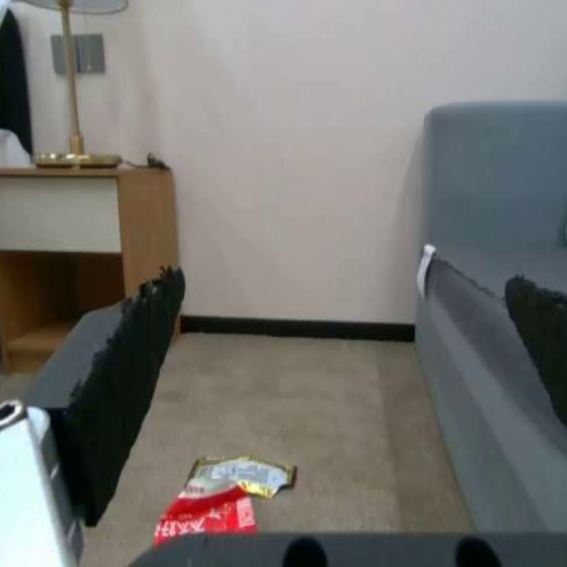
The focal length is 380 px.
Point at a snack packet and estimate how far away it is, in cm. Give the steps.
Pixel: (261, 479)
Edges: (195, 464), (292, 485)
Span in pixels = sqrt((292 - 195)^2 + (485 - 464)^2) = 99 px
Actual span: about 20.2 cm
Depth = focal length * actual span / span in pixels = 380 * 20.2 / 99 = 77.5 cm
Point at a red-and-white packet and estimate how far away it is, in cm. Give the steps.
Pixel: (211, 506)
Edges: (163, 513), (251, 501)
Span in pixels = sqrt((251 - 163)^2 + (513 - 501)^2) = 89 px
Actual span: about 14.0 cm
Depth = focal length * actual span / span in pixels = 380 * 14.0 / 89 = 59.8 cm
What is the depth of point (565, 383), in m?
0.09
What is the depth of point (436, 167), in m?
1.11
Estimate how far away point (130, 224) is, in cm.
105.3
